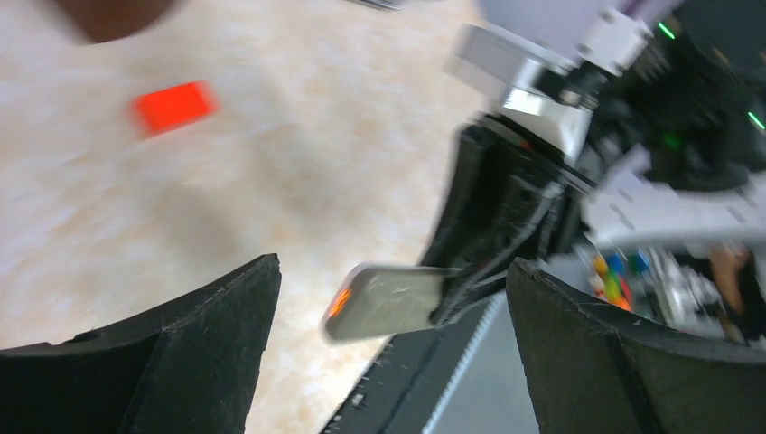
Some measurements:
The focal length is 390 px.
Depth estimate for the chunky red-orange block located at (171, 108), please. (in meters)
Estimated at 0.287m.
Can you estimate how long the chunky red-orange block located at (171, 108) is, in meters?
Approximately 0.052m.
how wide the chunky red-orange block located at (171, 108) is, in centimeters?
Looks like 2.8cm.
